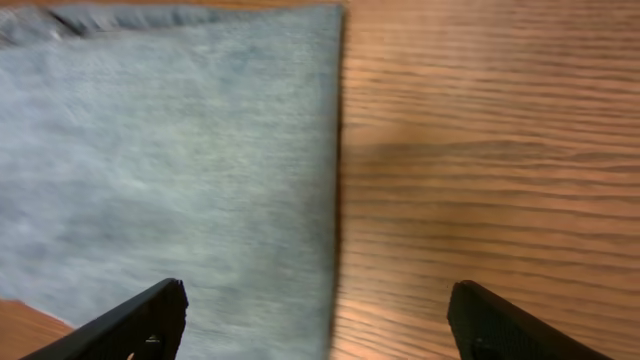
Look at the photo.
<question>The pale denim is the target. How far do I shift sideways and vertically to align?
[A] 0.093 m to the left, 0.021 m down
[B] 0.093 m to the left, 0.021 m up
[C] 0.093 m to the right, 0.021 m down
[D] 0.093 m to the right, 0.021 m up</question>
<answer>B</answer>
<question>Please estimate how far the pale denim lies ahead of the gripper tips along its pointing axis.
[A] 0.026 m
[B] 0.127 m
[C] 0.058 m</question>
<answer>B</answer>
